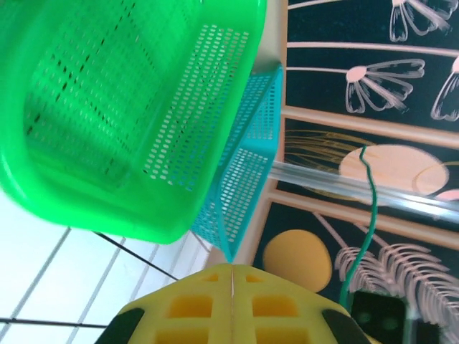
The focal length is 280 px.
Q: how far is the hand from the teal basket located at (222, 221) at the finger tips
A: 345 mm
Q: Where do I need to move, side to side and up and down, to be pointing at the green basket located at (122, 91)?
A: Left 119 mm, up 15 mm
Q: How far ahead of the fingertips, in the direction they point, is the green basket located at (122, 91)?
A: 248 mm
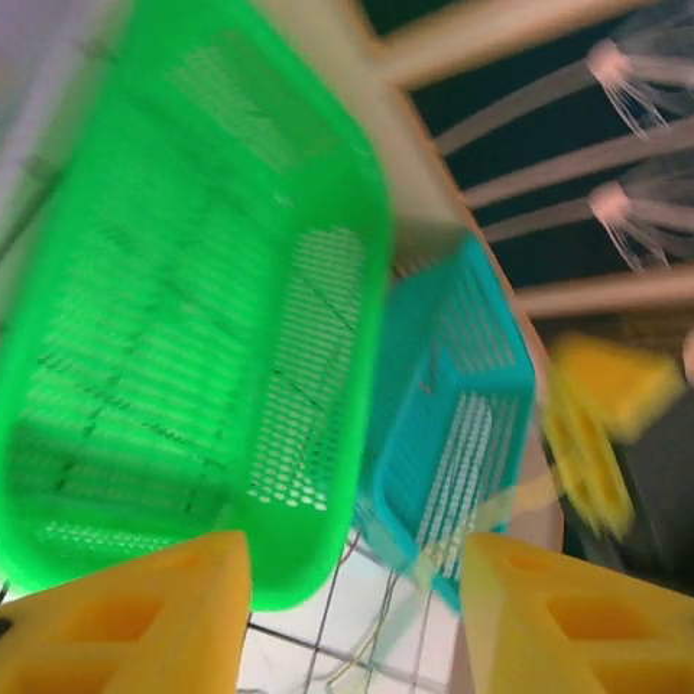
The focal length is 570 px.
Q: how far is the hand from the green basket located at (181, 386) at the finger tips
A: 352 mm
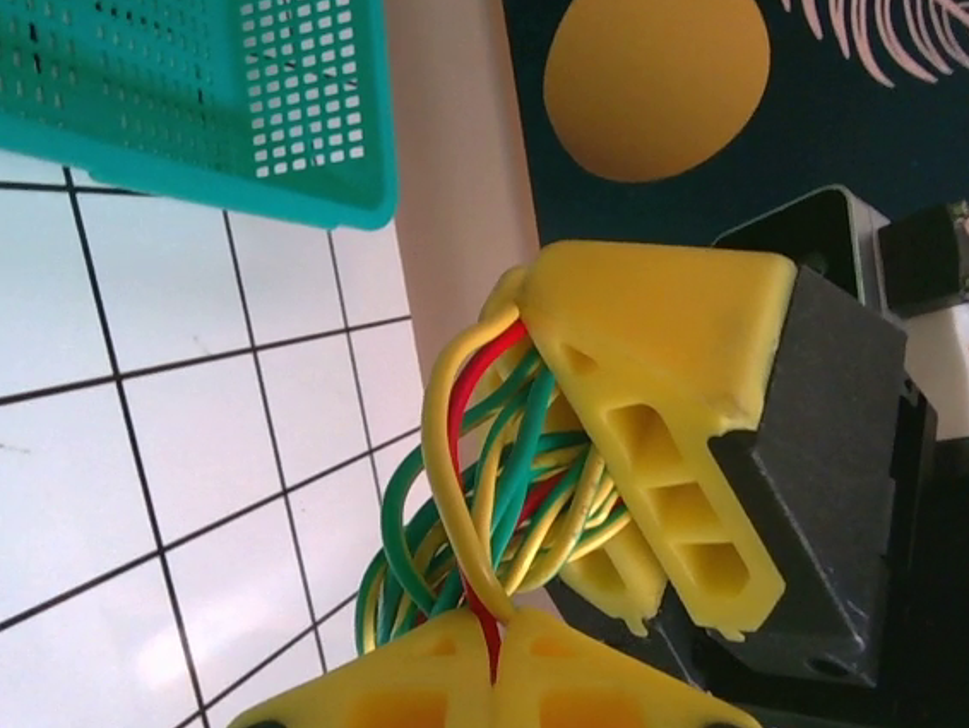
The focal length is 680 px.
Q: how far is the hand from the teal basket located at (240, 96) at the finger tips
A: 447 mm
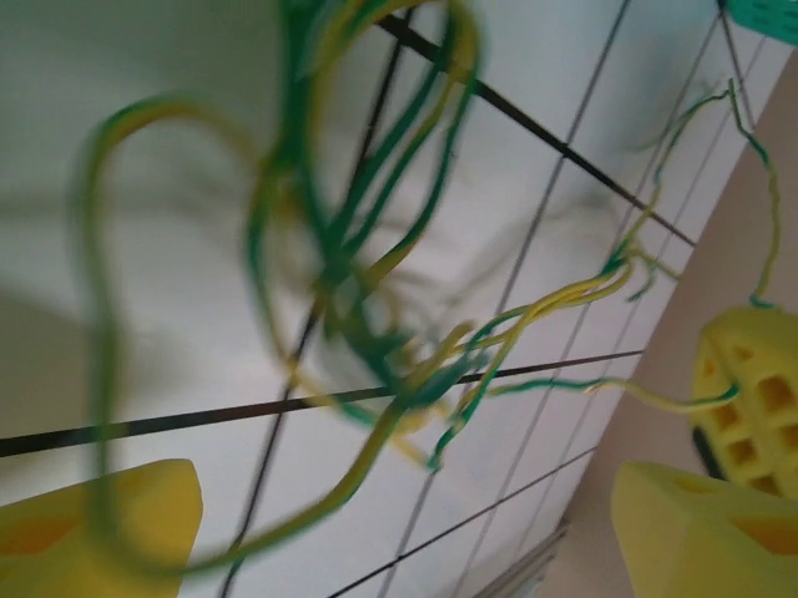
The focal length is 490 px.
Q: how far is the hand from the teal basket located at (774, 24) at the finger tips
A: 273 mm
